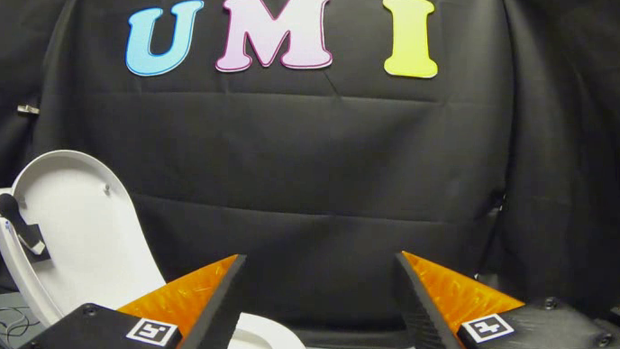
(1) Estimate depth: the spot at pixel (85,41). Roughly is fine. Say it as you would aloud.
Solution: one hundred centimetres
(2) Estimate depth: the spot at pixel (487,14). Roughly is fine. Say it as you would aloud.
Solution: sixty-eight centimetres
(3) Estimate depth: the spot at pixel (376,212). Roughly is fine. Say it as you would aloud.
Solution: eighty-two centimetres
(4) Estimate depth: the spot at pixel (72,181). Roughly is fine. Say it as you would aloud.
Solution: forty-nine centimetres
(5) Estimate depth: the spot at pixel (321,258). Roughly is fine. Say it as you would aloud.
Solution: eighty-six centimetres
